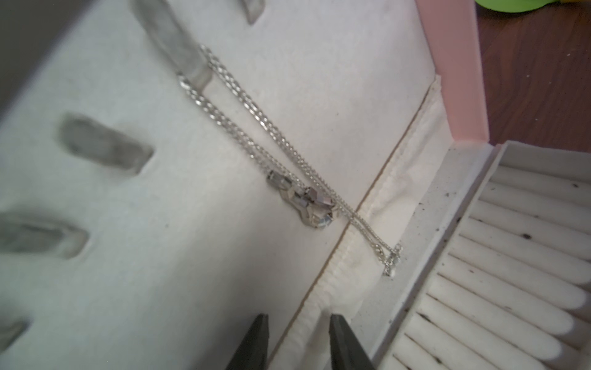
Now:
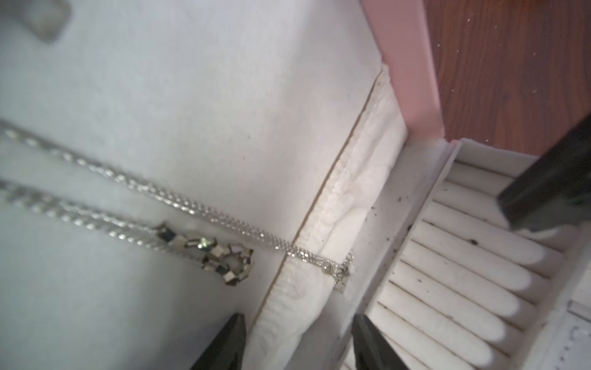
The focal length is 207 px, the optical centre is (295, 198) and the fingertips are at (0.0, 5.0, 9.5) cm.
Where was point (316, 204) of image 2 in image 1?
[377, 182]
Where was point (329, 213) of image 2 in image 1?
[386, 193]
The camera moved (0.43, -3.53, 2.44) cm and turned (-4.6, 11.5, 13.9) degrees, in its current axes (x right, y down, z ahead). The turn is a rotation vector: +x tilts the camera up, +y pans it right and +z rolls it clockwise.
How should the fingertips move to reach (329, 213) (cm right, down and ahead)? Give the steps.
Match in image 1: (386, 193)
Lens distortion: small
With the camera's turn undone = (386, 193) rotated by (4.6, -11.5, -13.9) degrees = (335, 161)
Disparity in y = 161 - 213 = -52 px
Pixels from centre = 161 - 198 = -37 px
Depth = (focal length * move down - pixels from centre * move ahead) / disparity = (207 * (-3.53) - (-37) * 2.44) / (-52) = (-730.71 - (-90.28)) / (-52) = -640.43 / (-52) = 12.3 cm
Right of the camera = (x - centre x) * depth / focal length = (329 - 295) * 12.3 / 207 = 2.0 cm
Down from the camera = (y - centre y) * depth / focal length = (213 - 198) * 12.3 / 207 = 0.9 cm
From the fingertips = (right, down, depth) - fingertips = (2.0, 0.9, 12.3) - (0.0, 5.0, 9.5) = (2.0, -4.1, 2.8) cm
Is that point where the fingertips would close? no
